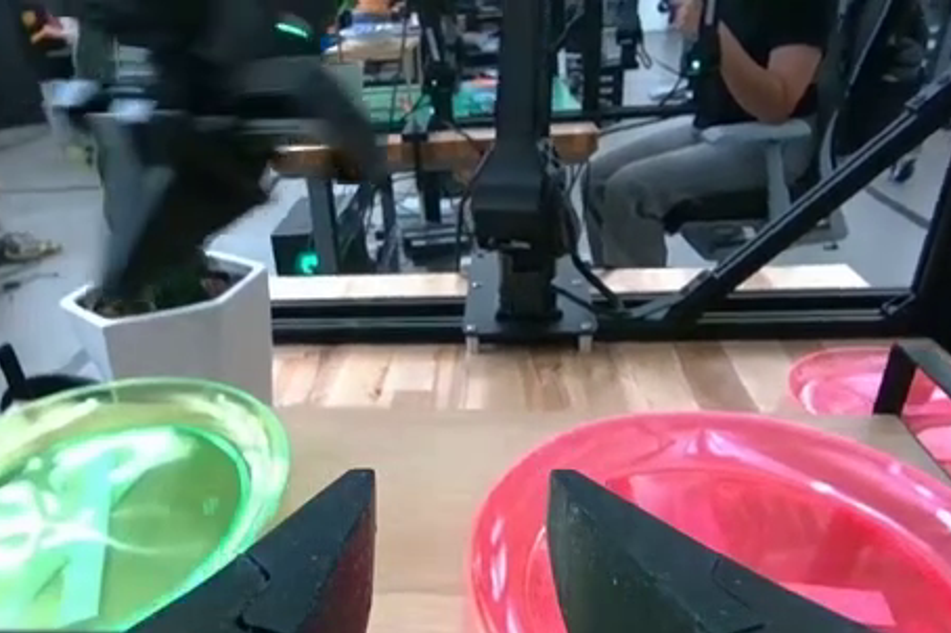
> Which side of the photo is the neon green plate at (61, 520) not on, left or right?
Right.
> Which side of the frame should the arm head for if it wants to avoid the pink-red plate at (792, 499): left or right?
Left.
